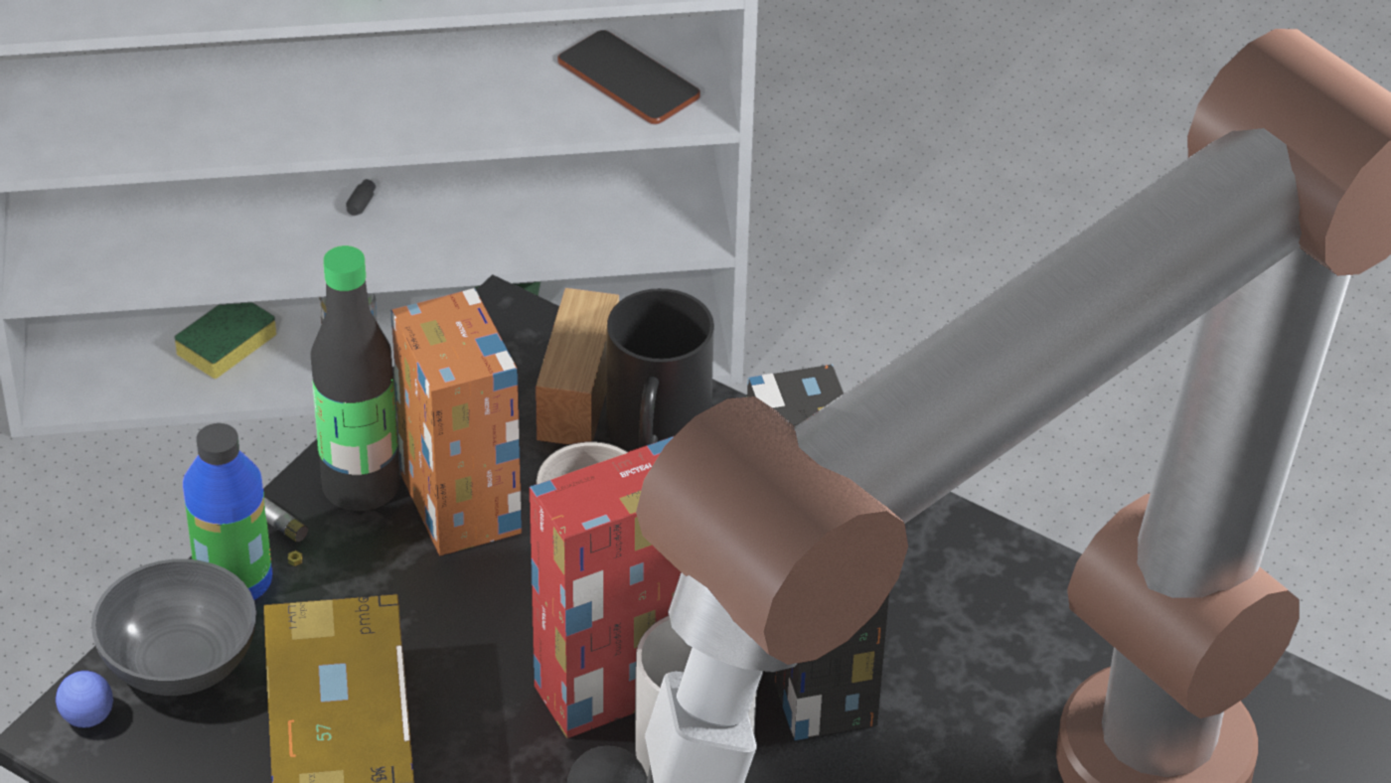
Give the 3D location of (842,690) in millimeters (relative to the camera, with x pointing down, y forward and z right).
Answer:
(211, 2313, 104)

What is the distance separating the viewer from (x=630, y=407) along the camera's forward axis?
2502 millimetres

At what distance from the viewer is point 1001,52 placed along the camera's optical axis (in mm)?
4195

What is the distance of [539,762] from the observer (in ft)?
7.615

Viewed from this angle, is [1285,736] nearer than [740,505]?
No

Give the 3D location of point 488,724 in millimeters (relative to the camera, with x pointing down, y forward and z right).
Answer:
(239, 2345, -149)

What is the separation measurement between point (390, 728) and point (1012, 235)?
183.1 centimetres

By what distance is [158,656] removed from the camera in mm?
2380

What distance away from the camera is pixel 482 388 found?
2.358 m

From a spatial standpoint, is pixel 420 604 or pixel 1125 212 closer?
pixel 1125 212

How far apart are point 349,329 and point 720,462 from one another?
61.2cm

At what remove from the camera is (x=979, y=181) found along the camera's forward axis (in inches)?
157.96

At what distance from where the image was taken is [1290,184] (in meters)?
1.923

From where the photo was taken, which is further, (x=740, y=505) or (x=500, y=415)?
(x=500, y=415)

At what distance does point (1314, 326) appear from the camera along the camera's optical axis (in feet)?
6.610

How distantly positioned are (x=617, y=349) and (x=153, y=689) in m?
0.434

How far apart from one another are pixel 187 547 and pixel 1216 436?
1.727 metres
